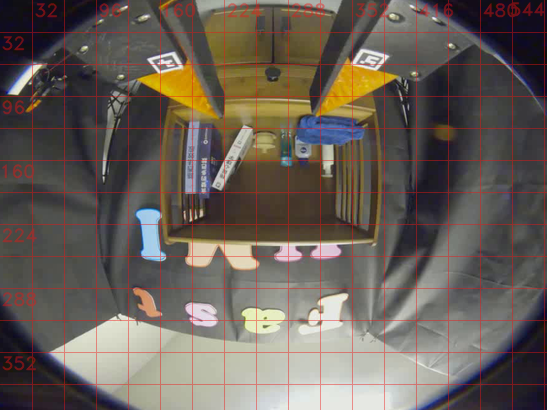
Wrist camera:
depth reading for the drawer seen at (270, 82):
40.5 cm
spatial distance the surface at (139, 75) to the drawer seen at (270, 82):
44.4 cm
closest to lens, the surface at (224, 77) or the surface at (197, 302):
the surface at (224, 77)
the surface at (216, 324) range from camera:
98.8 cm
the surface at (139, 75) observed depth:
5.7 cm
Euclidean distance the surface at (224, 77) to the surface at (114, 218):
98.7 cm
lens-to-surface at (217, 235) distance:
52.8 cm
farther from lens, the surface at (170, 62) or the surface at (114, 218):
the surface at (114, 218)
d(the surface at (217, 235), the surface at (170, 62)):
51.1 cm
